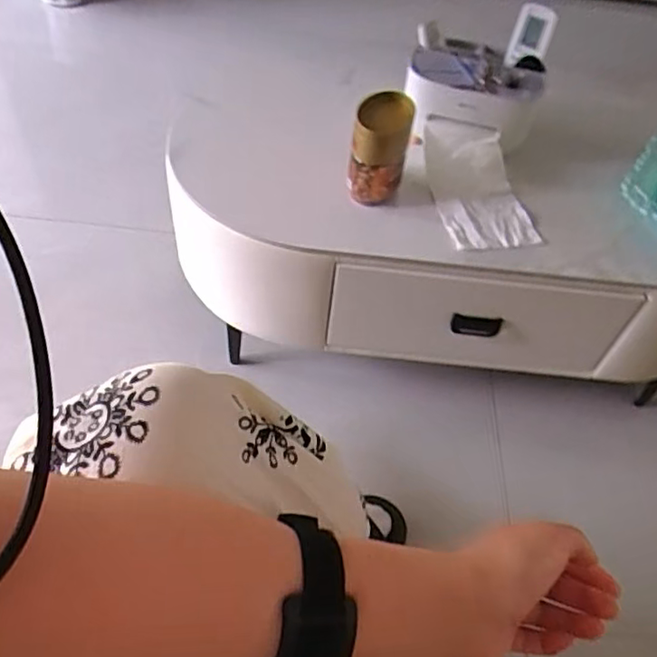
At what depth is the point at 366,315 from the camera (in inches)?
35.38

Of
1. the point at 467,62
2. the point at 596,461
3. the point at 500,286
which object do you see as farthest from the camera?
the point at 596,461

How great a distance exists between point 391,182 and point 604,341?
0.407 metres

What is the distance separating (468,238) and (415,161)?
21.0 cm

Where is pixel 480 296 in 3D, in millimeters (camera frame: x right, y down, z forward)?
(216, -46, 848)

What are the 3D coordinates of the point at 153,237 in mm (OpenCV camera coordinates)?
(-388, -201, 1319)

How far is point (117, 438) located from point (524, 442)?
0.853 meters

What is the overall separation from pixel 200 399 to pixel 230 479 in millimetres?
50

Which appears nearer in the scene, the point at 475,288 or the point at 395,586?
the point at 395,586

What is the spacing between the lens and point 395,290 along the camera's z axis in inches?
33.68

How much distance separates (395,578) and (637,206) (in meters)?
0.747

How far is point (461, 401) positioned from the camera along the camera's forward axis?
3.397 ft

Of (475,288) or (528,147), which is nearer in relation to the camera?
(475,288)

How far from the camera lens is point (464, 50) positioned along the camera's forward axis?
94.4cm

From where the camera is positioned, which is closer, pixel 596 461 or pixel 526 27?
pixel 526 27

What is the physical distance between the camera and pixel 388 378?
1.076m

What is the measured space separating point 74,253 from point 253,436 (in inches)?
45.81

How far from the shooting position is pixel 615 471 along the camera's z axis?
1.052m

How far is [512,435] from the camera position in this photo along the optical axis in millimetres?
1022

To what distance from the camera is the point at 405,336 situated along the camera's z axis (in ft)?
3.036

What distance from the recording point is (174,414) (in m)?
0.327

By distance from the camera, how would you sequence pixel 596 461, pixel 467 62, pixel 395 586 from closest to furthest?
1. pixel 395 586
2. pixel 467 62
3. pixel 596 461

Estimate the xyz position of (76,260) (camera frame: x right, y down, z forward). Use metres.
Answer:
(-0.581, -0.157, 1.372)
